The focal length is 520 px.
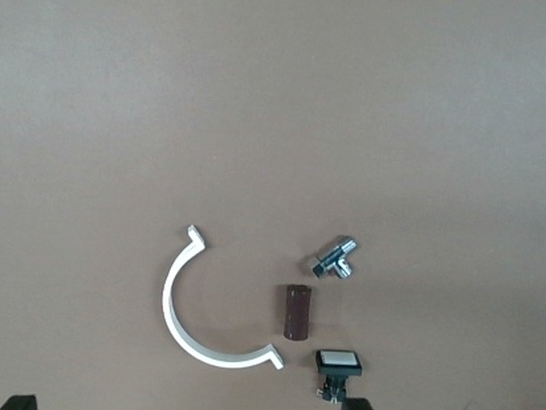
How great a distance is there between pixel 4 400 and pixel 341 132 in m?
0.53

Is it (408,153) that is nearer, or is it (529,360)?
(408,153)

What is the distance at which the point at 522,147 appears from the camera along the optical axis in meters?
0.61

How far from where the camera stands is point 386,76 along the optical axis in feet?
1.93

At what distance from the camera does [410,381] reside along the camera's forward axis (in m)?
0.64

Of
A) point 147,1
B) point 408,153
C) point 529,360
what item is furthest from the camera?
point 529,360

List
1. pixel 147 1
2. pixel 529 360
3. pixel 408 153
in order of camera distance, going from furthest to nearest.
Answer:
pixel 529 360
pixel 408 153
pixel 147 1

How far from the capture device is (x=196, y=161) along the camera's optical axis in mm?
587

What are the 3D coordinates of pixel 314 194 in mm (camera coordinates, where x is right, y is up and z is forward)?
(47, 12, 602)

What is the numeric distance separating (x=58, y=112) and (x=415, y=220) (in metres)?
0.43

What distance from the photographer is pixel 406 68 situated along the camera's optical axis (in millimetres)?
590

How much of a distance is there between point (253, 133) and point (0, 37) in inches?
11.87

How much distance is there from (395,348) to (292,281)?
153 millimetres

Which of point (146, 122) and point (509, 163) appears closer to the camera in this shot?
point (146, 122)

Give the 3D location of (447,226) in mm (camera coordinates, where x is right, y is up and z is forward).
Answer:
(201, -25, 618)

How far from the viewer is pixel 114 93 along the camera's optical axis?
1.869ft

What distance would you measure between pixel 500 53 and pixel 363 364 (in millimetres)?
388

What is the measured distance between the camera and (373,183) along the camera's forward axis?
605 millimetres

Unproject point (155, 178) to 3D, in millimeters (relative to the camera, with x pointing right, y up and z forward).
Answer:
(-136, 30, 586)

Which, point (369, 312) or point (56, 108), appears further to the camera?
point (369, 312)

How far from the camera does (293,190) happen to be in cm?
60.0

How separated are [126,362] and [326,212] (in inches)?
12.06

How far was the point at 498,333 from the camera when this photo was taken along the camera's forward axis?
2.109ft
